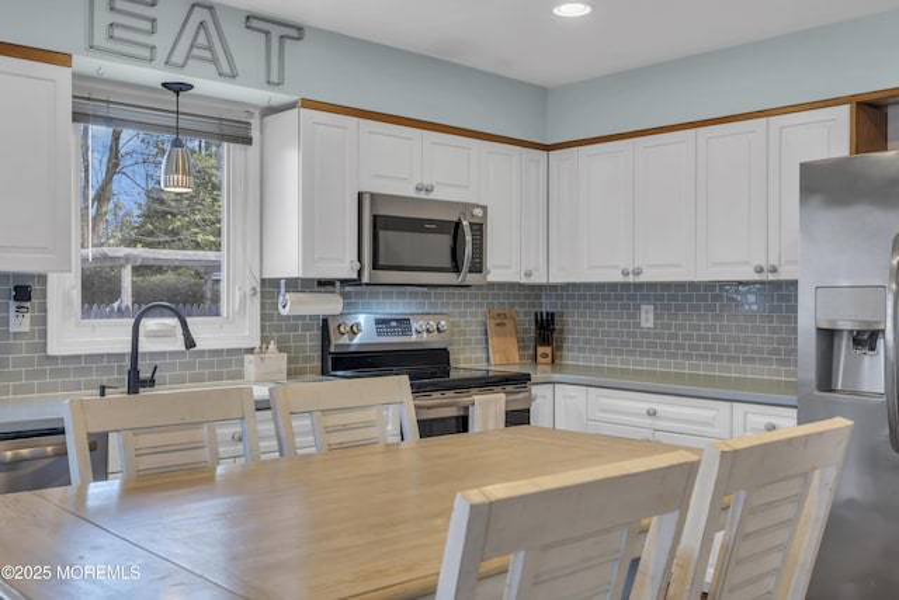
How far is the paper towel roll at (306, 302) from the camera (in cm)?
414.1
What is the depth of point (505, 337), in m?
5.172
